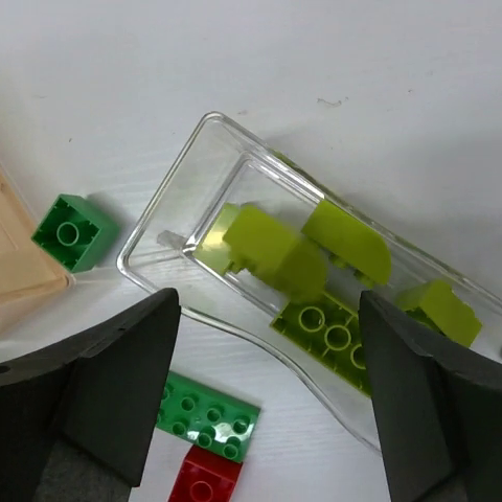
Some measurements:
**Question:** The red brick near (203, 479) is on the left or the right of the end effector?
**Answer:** left

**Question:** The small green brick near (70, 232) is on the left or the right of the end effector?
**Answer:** left

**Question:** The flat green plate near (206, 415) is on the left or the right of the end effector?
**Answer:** left

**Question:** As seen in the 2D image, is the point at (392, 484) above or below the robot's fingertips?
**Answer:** below

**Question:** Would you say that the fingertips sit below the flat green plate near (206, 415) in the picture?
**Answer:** no

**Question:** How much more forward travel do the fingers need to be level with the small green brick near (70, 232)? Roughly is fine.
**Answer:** ~0.07 m

